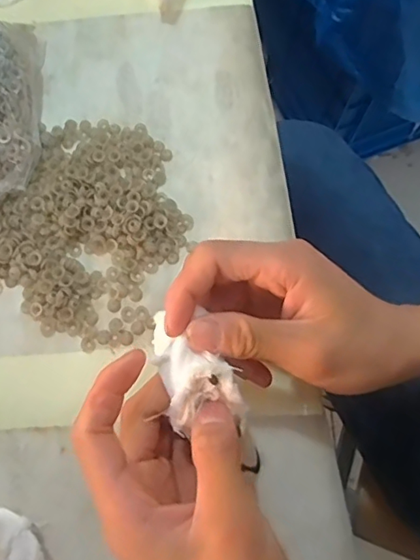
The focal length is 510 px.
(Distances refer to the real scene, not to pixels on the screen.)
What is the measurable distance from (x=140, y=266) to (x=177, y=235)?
3.3cm

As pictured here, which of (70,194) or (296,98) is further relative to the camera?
(296,98)

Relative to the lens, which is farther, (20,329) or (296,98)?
(296,98)

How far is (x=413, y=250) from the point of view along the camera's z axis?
44.2 centimetres

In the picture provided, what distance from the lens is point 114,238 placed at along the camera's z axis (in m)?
0.336

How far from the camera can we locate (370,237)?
436mm

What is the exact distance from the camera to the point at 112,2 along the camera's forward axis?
1.315ft

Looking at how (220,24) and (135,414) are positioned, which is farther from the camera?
(220,24)

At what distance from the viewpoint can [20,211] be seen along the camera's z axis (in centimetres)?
34.5

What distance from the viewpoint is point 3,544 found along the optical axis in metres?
0.278

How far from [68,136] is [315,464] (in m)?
0.272

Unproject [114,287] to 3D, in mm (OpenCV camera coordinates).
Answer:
(-63, 4, 334)

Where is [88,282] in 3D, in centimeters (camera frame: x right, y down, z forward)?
(-8.0, 0.1, 33.5)

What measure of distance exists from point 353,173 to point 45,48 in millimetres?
283

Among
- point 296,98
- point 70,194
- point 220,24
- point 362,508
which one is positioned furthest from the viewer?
point 296,98

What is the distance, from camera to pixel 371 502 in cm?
56.1

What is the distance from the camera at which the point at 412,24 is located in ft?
2.259

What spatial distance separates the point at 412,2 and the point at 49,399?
2.155ft

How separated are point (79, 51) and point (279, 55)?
0.750 meters

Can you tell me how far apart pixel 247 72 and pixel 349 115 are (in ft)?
1.996

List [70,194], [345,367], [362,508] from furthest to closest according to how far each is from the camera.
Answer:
[362,508] → [70,194] → [345,367]

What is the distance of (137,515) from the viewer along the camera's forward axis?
0.771 ft

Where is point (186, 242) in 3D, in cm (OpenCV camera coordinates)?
(-1.6, -2.6, 34.5)
